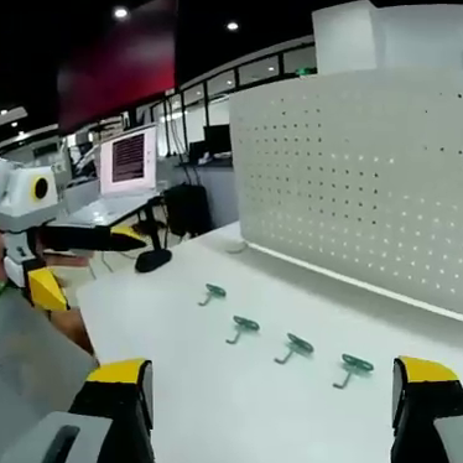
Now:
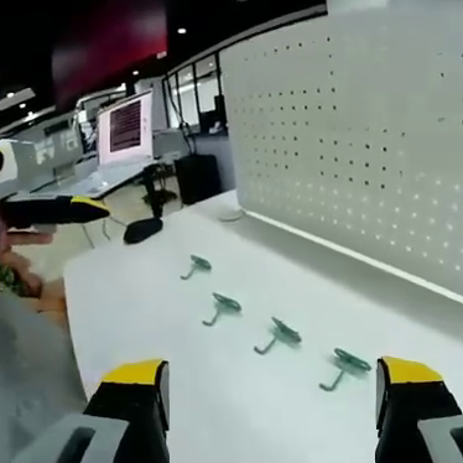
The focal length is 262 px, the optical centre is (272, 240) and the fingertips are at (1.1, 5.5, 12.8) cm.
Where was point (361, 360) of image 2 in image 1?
[365, 362]
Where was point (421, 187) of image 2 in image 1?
[406, 221]
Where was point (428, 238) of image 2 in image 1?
[413, 263]
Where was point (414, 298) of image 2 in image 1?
[401, 313]
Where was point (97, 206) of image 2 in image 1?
[135, 237]
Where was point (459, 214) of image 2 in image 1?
[438, 242]
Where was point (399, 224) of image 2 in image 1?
[387, 253]
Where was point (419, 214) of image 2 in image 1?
[404, 244]
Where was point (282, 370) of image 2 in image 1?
[299, 377]
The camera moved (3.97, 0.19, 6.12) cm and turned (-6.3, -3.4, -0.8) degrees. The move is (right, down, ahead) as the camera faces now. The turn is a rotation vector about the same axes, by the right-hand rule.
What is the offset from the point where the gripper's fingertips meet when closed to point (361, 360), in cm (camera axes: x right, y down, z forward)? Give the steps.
In image 1: (365, 362)
Lens distortion: too large to triangulate
Depth ≈ 22.6 cm
Right of the camera ≈ 8.7 cm
Down from the camera ≈ 11.7 cm
Offset = (right, down, depth) - fingertips = (8.7, 11.7, 22.6) - (1.1, 5.5, 12.8) = (7.6, 6.2, 9.8) cm
Would the fingertips close on that exact spot? no
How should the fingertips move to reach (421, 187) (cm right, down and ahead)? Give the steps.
In image 1: (406, 221)
Lens distortion: too large to triangulate
Depth ≈ 28.1 cm
Right of the camera ≈ 18.3 cm
Down from the camera ≈ -6.6 cm
Offset = (right, down, depth) - fingertips = (18.3, -6.6, 28.1) - (1.1, 5.5, 12.8) = (17.2, -12.1, 15.3) cm
Would the fingertips close on that exact spot? no
